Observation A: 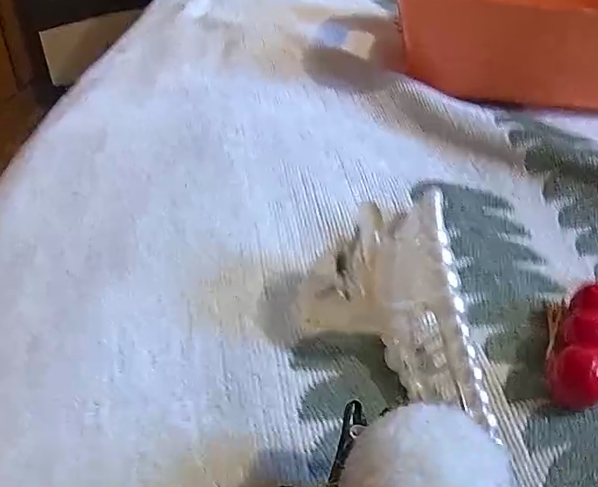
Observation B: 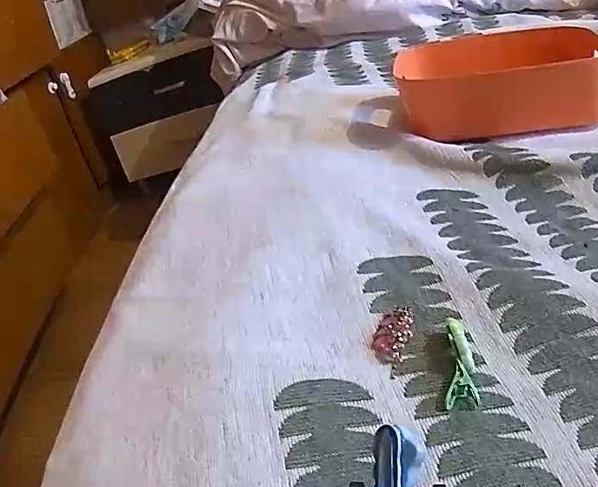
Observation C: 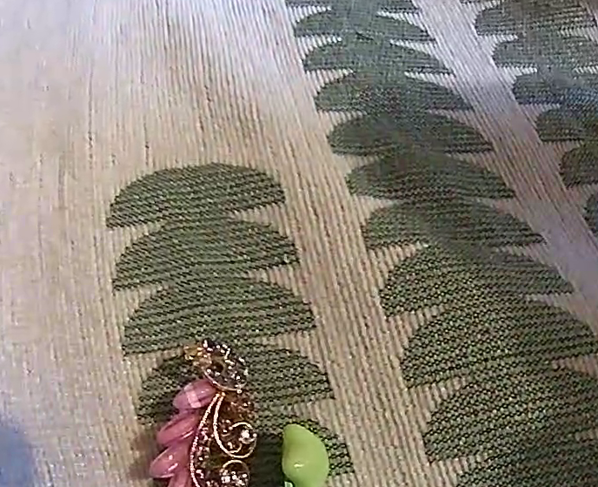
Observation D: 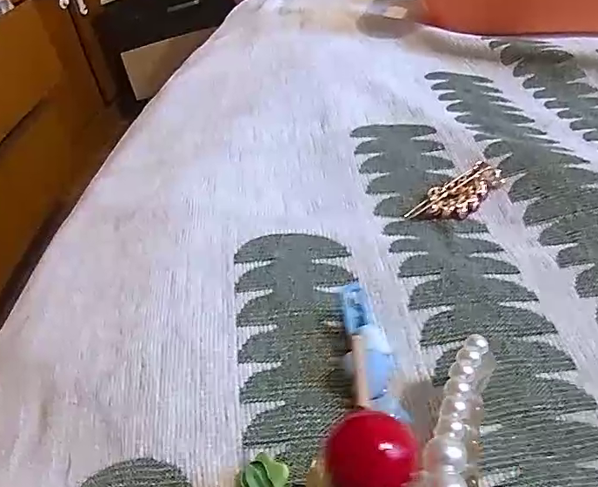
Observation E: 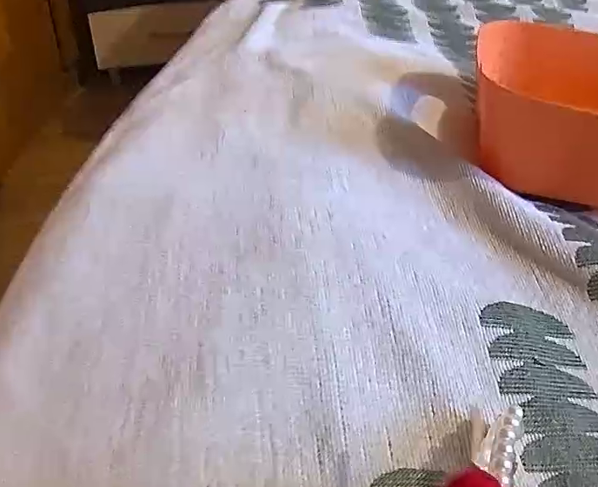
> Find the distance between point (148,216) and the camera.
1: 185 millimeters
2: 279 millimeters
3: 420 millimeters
2
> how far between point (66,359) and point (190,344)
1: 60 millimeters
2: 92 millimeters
1
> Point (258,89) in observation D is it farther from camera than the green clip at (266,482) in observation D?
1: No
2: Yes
2
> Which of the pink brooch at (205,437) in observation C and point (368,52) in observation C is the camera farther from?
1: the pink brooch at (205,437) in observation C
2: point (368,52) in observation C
2
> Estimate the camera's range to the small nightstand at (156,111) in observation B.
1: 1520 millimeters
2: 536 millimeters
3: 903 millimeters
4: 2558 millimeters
1
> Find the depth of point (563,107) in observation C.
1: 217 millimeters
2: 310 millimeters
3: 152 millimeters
3
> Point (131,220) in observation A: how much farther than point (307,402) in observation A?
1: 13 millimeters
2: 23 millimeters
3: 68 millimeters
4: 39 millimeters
3
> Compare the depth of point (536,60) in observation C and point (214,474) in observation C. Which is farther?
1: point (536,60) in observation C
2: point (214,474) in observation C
1
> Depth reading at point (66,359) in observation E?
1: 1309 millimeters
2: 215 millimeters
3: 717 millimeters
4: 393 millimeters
2
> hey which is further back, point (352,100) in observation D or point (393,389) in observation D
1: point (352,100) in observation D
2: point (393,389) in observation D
1
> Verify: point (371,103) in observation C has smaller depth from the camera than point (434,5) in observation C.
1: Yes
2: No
1
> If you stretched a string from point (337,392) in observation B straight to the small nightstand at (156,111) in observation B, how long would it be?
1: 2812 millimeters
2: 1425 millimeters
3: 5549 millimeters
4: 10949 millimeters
2
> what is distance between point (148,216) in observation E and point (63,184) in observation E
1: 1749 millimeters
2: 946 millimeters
2
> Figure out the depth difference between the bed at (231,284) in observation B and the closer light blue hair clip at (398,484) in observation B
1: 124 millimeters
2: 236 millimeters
2
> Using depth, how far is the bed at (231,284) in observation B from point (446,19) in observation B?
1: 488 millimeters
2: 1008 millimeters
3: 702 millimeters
3
